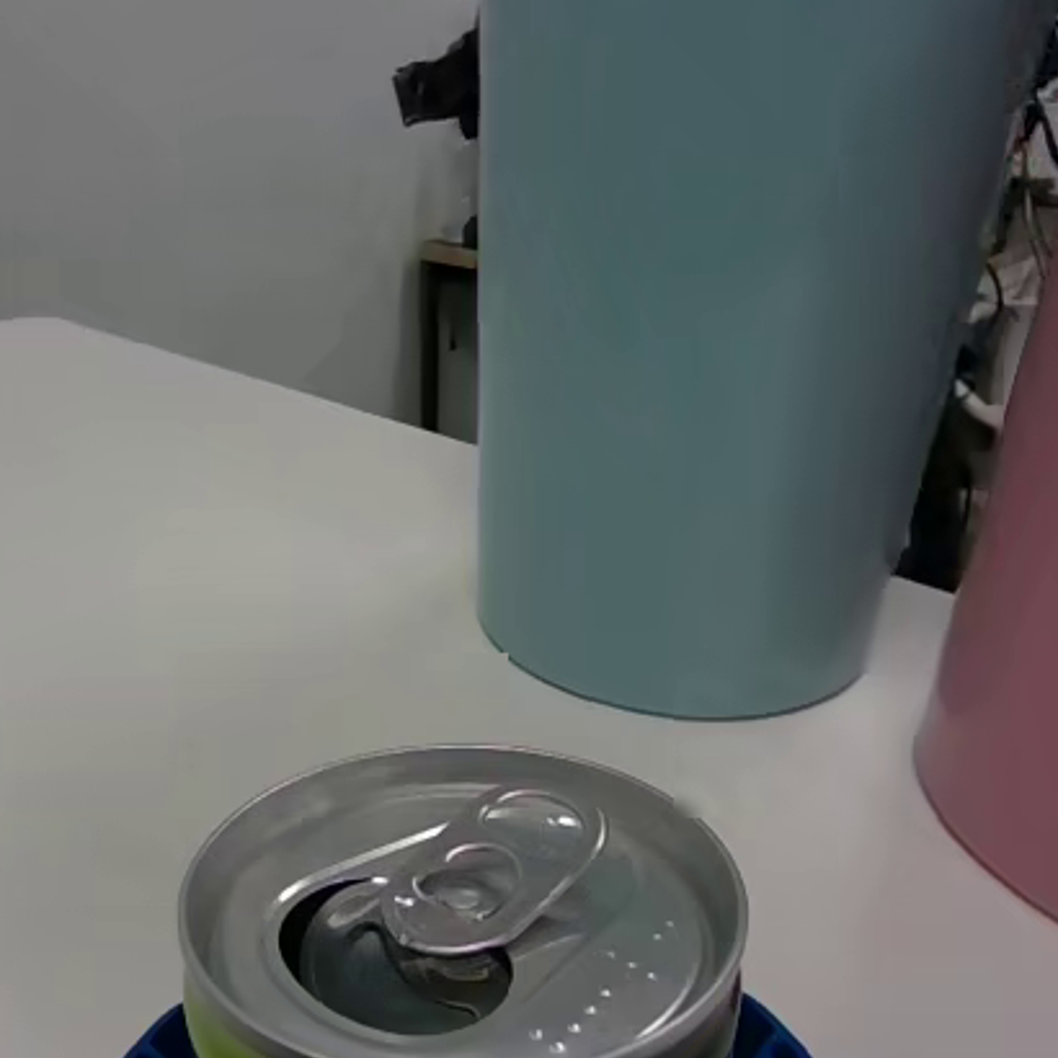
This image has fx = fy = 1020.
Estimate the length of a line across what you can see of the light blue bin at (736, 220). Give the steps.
Actual span ≈ 13.8 cm
Opposite edges: (482, 296), (967, 294)
Span in the image = √((967 − 482)² + (296 − 294)²) = 485 px
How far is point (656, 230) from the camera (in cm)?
25.8
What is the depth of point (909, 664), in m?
0.364
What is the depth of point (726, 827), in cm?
28.7
